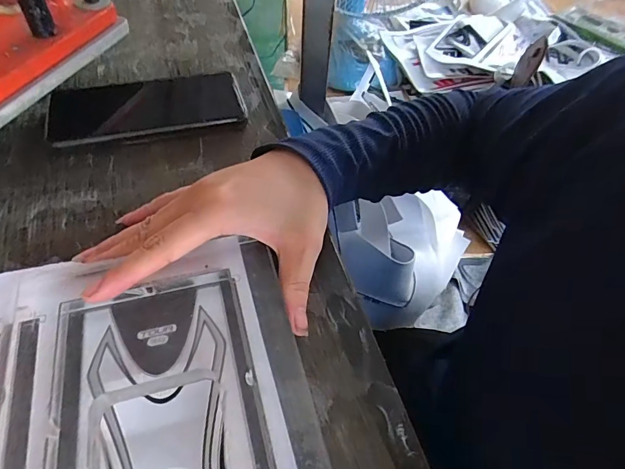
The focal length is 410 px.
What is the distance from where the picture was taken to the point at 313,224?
265 mm

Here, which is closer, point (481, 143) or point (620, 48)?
point (481, 143)

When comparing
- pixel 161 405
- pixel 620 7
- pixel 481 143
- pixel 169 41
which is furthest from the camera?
pixel 620 7

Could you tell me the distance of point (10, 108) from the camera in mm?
296

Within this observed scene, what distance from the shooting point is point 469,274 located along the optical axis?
1160 mm

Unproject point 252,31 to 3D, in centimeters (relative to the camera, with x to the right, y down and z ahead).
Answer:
(-35.4, -120.1, 241.6)

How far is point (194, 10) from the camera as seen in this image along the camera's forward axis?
496mm

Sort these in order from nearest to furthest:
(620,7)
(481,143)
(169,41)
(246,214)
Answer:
(246,214) → (481,143) → (169,41) → (620,7)

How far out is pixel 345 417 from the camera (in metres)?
0.226

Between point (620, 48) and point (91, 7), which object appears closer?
point (91, 7)

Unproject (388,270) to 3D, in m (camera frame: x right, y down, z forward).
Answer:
(0.096, 0.045, 0.516)

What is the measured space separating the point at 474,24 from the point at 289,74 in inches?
21.12

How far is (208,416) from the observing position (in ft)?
0.715

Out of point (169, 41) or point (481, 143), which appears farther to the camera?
point (169, 41)

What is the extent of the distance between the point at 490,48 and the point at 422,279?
795 mm

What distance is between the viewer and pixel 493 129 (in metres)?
0.336

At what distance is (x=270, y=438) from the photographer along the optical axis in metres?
0.212

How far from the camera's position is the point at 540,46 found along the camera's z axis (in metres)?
0.741

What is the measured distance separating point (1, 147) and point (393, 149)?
322mm

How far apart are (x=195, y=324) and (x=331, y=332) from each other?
3.29 inches

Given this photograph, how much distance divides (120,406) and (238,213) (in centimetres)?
12.3

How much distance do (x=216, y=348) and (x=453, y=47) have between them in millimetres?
1079

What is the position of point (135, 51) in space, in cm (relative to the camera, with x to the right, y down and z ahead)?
(-18.9, -19.5, 43.5)
